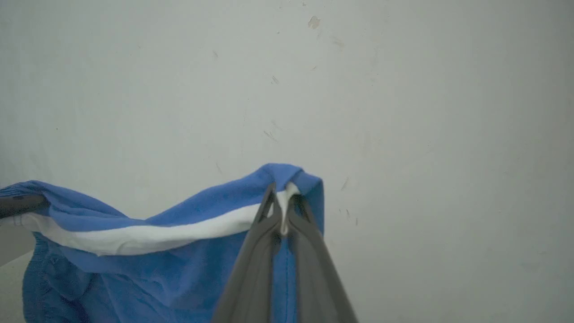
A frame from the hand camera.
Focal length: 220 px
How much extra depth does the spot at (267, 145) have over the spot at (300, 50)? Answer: Roughly 2.8 inches.
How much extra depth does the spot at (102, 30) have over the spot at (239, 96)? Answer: Roughly 3.7 inches.
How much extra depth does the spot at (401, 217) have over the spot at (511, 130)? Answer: Roughly 3.5 inches.
